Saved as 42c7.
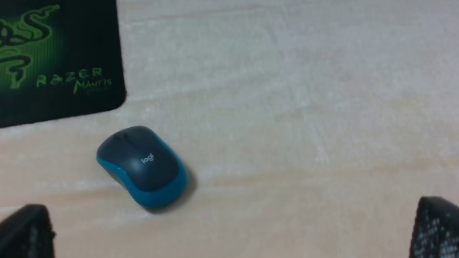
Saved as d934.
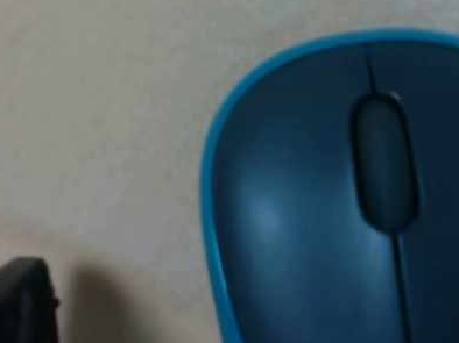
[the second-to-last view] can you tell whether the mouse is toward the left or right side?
left
